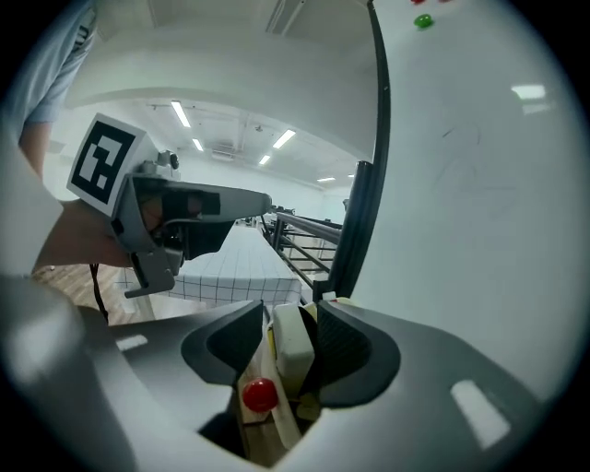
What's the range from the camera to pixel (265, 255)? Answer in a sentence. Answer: In this image, the depth of pixel (265, 255) is roughly 0.91 m.
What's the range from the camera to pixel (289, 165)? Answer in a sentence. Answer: In this image, the depth of pixel (289, 165) is roughly 5.39 m.
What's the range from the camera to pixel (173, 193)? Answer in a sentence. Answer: In this image, the depth of pixel (173, 193) is roughly 0.09 m.
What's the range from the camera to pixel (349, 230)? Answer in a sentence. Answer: In this image, the depth of pixel (349, 230) is roughly 0.17 m.
